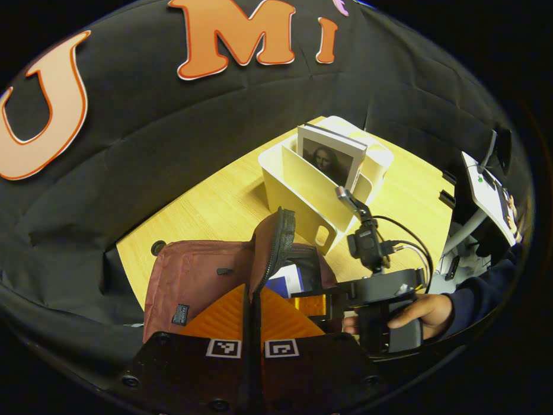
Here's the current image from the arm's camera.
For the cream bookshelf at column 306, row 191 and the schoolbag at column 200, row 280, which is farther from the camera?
the cream bookshelf
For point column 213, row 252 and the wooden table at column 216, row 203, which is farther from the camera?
the wooden table at column 216, row 203
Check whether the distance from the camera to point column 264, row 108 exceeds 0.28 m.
yep
